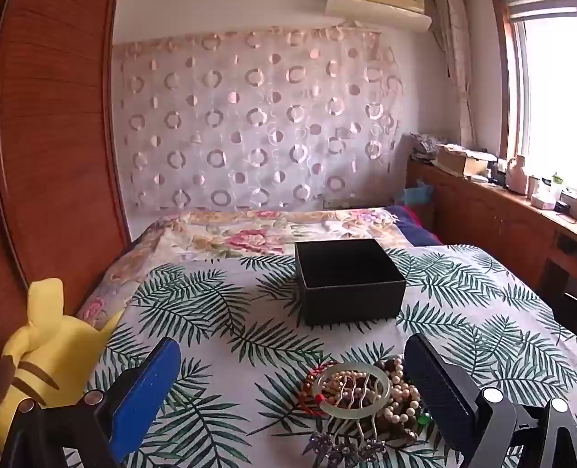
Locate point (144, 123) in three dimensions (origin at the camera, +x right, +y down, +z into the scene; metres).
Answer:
(-1.135, -0.907, 1.882)

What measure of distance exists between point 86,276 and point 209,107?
1555mm

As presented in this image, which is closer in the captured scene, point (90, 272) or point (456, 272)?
point (456, 272)

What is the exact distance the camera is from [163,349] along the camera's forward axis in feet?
0.300

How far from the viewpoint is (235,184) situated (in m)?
2.176

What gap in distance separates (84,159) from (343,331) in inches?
45.15

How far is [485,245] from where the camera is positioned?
4.511 feet

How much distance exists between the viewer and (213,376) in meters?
0.258

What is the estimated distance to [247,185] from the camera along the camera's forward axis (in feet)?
7.195

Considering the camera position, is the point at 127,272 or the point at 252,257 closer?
the point at 252,257

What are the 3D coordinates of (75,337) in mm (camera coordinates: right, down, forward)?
(-467, 210, 441)

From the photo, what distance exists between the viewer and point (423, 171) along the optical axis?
6.599ft

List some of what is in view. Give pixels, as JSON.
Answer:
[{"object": "black box", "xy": [349, 279]}]

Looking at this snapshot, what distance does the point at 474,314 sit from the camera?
0.323 metres

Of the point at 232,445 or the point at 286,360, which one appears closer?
the point at 232,445

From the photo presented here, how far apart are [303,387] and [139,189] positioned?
2.288m

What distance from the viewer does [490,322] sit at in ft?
0.992

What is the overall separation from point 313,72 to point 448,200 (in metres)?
1.382
